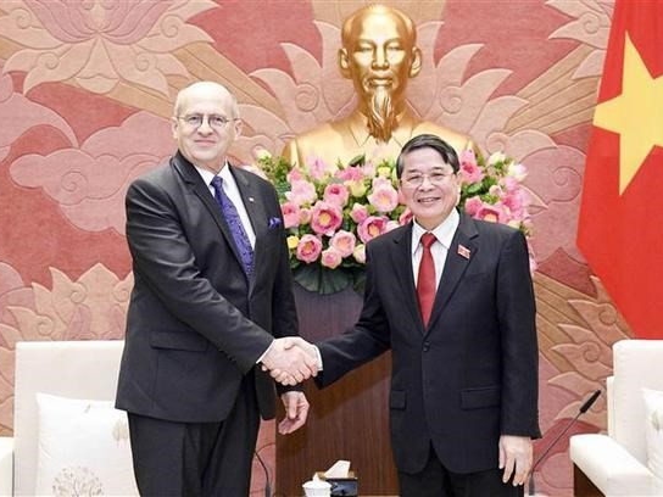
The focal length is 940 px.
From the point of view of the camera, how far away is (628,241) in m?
3.80

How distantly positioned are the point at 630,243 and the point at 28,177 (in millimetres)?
2612

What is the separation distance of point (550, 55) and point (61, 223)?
2.32 metres

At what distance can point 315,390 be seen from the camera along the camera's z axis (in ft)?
9.84

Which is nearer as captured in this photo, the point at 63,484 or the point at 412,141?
the point at 412,141

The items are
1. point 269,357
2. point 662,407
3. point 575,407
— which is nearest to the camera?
point 269,357

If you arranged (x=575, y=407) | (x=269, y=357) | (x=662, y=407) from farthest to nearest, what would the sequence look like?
(x=575, y=407)
(x=662, y=407)
(x=269, y=357)

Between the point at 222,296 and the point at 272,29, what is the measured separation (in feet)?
7.18

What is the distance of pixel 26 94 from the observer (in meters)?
4.19

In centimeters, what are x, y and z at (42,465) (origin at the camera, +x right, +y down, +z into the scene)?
(-91, 68, 295)

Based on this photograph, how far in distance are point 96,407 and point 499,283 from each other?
140 cm

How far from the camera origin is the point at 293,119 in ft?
13.9

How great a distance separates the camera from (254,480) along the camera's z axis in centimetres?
417

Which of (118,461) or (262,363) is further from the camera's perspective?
(118,461)

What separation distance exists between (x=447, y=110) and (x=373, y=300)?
1.87m

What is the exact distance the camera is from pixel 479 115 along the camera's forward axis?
4.24 meters

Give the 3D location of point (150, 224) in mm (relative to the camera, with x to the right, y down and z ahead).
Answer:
(-452, -59, 2341)

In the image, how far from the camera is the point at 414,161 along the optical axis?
2420 millimetres

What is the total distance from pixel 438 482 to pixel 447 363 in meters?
0.30

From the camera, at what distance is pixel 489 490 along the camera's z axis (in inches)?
91.7

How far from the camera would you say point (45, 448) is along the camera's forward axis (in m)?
2.96

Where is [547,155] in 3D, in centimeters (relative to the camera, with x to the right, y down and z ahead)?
(97, -42, 421)

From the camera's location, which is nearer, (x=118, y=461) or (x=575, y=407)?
(x=118, y=461)
